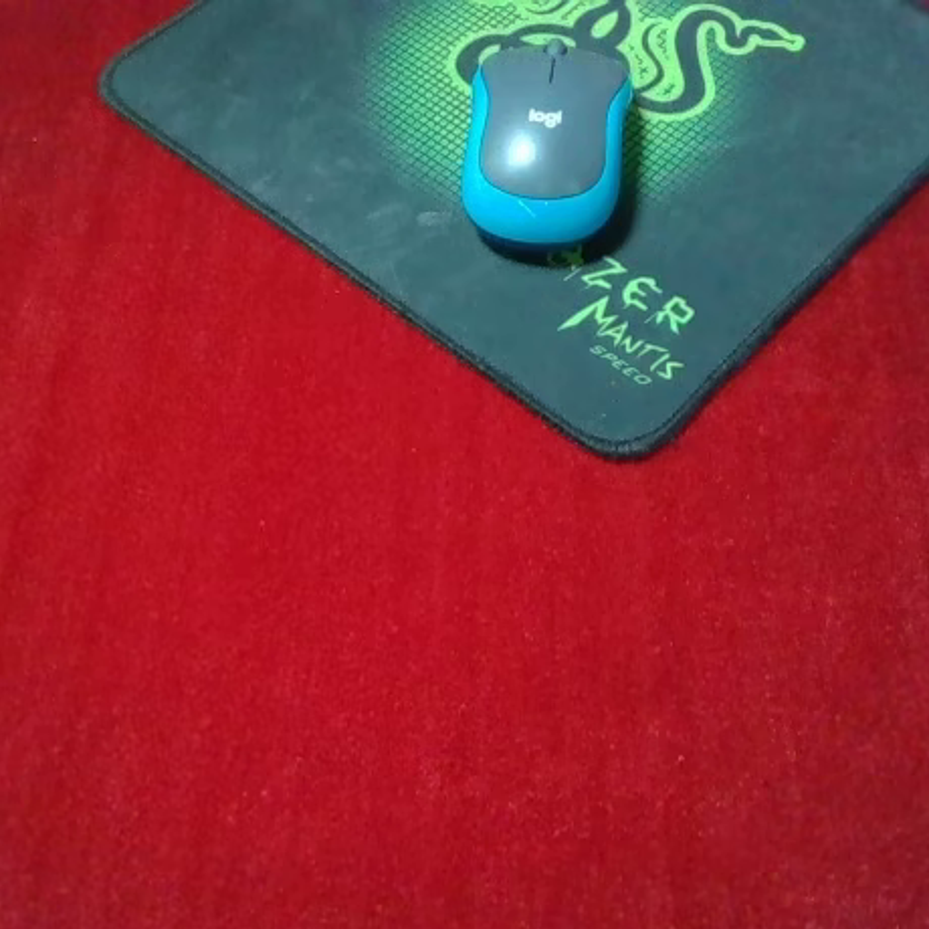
Relative to the gripper's fingertips, the green snake logo seen at 665,51 is positioned 0.107 m right, 0.045 m up and 0.411 m forward.
Relative to where the gripper currently aims, the mouse lies 0.053 m right and 0.033 m up.
Looking through the camera, the mouse is about 0.423 m away.
